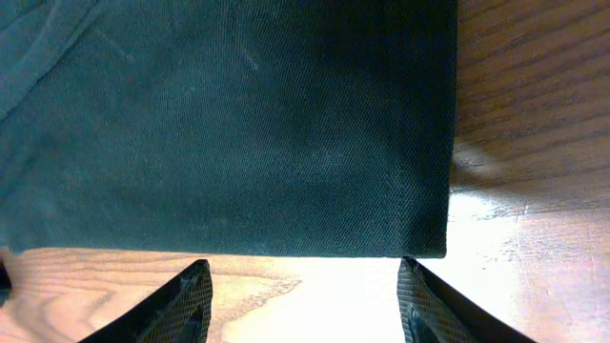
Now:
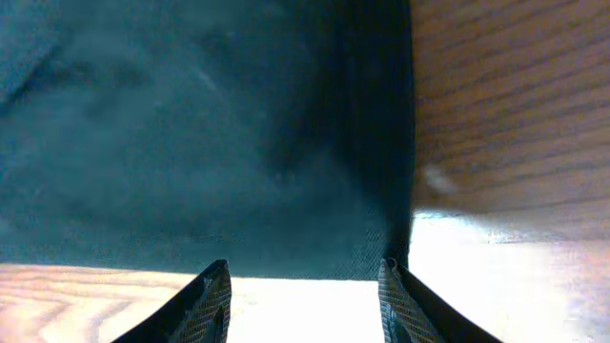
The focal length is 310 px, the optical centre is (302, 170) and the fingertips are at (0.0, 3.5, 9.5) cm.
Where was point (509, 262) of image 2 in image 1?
[547, 232]
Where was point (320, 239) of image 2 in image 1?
[352, 218]
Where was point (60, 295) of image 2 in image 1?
[106, 284]
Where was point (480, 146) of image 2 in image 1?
[512, 113]
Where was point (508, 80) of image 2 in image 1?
[542, 42]
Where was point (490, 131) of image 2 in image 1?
[522, 98]
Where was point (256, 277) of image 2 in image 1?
[291, 256]
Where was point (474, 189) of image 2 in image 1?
[507, 158]
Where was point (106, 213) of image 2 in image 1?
[145, 196]
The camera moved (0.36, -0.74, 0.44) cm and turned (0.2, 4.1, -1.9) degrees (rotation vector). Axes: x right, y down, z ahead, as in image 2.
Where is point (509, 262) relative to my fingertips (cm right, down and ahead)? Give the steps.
In image 1: (547, 232)
Lens distortion: small
With the camera's turn undone = (547, 232) rotated by (-0.2, -4.1, 1.9) degrees = (511, 237)
Disparity in y = 237 - 262 = -25 px
Pixels from centre = 237 - 170 = 67 px
Depth = (focal length * move down - pixels from centre * move ahead) / disparity = (310 * (-0.74) - 67 * 0.44) / (-25) = (-229.4 - 29.48) / (-25) = -258.88 / (-25) = 10.4 cm
Right of the camera = (x - centre x) * depth / focal length = (509 - 302) * 10.4 / 310 = 6.9 cm
Down from the camera = (y - centre y) * depth / focal length = (262 - 170) * 10.4 / 310 = 3.1 cm
Offset = (right, down, depth) - fingertips = (6.9, 3.1, 10.4) - (0.0, 3.5, 9.5) = (6.9, -0.4, 0.9) cm
If I closed now, would that point be between the fingertips? no
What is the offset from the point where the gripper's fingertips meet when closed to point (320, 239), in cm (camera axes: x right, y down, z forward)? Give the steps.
In image 1: (352, 218)
Lens distortion: small
With the camera's turn undone = (352, 218) rotated by (-0.2, -4.1, 1.9) degrees = (328, 220)
Disparity in y = 220 - 239 = -19 px
Pixels from centre = 220 - 170 = 50 px
Depth = (focal length * move down - pixels from centre * move ahead) / disparity = (310 * (-0.74) - 50 * 0.44) / (-19) = (-229.4 - 22) / (-19) = -251.4 / (-19) = 13.2 cm
Right of the camera = (x - centre x) * depth / focal length = (320 - 302) * 13.2 / 310 = 0.8 cm
Down from the camera = (y - centre y) * depth / focal length = (239 - 170) * 13.2 / 310 = 2.9 cm
Offset = (right, down, depth) - fingertips = (0.8, 2.9, 13.2) - (0.0, 3.5, 9.5) = (0.8, -0.6, 3.7) cm
If I closed now, would that point be between the fingertips? no
